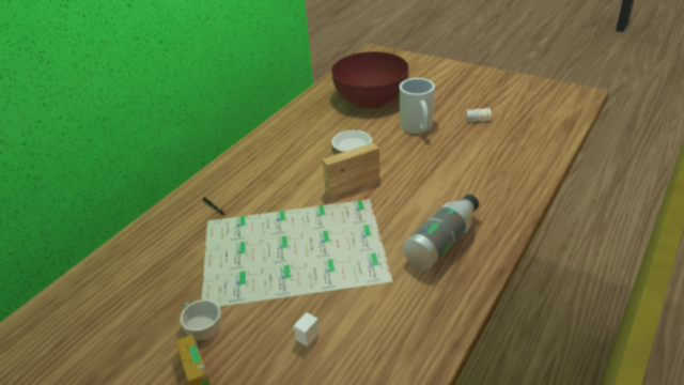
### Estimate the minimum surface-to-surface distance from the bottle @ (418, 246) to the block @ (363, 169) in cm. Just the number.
16.6

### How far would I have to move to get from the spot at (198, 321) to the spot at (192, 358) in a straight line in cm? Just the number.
8.8

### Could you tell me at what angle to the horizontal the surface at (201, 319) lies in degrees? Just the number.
1

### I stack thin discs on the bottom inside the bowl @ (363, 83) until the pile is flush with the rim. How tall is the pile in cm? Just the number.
7.5

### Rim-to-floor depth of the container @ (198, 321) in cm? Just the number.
2.1

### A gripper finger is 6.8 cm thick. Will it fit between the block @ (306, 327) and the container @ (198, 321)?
yes

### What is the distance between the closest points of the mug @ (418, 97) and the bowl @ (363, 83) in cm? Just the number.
3.4

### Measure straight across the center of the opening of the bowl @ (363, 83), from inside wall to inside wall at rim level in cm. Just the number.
17.2

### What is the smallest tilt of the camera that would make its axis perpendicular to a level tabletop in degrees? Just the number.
52

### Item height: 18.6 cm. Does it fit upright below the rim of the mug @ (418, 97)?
no

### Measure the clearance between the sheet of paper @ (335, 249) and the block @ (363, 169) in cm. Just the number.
2.3

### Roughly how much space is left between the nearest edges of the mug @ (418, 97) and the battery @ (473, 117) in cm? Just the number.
7.3

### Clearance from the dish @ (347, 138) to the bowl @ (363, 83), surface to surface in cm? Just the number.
8.6

